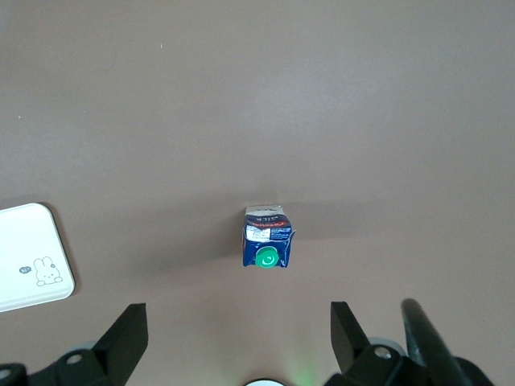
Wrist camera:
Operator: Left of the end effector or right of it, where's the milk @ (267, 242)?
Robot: Right.
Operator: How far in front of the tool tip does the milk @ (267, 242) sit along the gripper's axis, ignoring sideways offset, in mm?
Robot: 286 mm.
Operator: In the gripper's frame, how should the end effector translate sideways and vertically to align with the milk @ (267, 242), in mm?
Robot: 25 mm right / 44 mm down.
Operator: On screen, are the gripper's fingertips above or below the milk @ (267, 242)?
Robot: Below.
